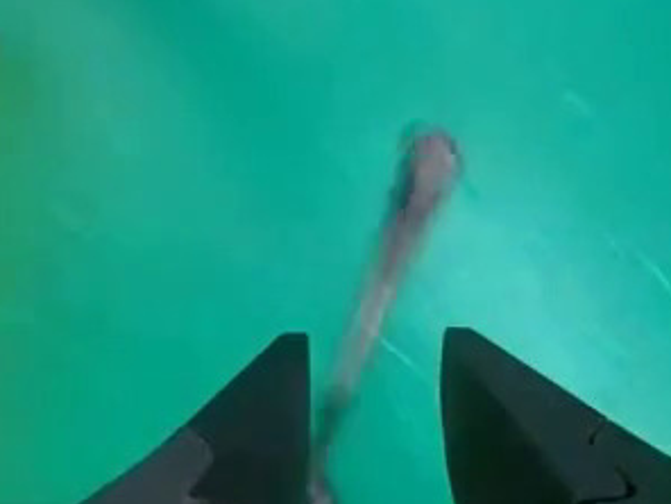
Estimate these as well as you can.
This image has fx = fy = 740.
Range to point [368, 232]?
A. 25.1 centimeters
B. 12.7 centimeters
A
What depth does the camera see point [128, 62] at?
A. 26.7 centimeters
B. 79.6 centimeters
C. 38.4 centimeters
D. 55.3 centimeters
A
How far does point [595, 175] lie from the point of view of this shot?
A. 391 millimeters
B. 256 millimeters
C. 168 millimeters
B
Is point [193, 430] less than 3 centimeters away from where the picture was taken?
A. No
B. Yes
A
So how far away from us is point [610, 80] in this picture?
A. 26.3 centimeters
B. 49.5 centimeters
A
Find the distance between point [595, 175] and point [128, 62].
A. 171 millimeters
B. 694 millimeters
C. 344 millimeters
A
